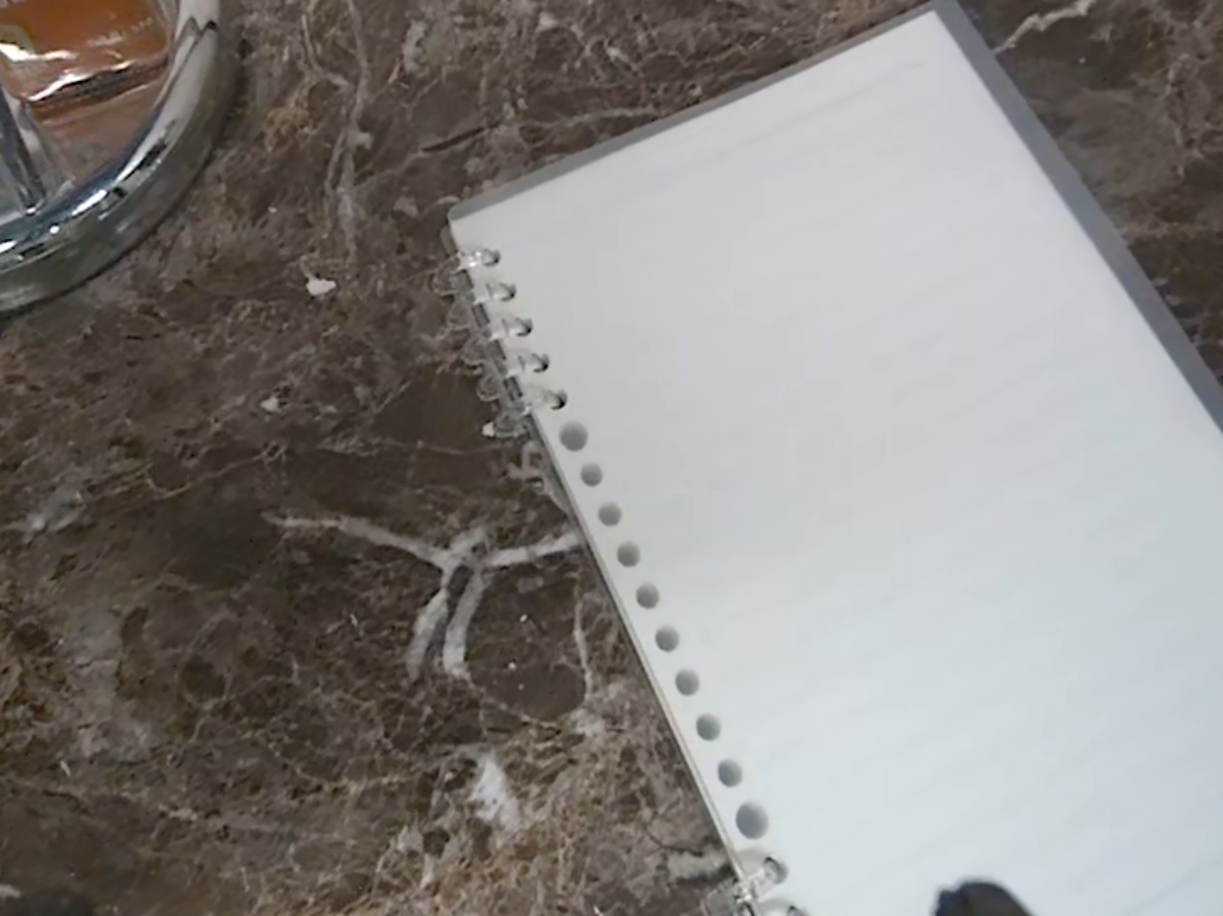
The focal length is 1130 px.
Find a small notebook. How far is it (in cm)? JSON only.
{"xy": [1016, 645], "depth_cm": 25.4}
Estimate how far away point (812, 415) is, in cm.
27.1
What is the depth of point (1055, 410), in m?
0.27
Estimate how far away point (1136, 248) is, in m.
0.29
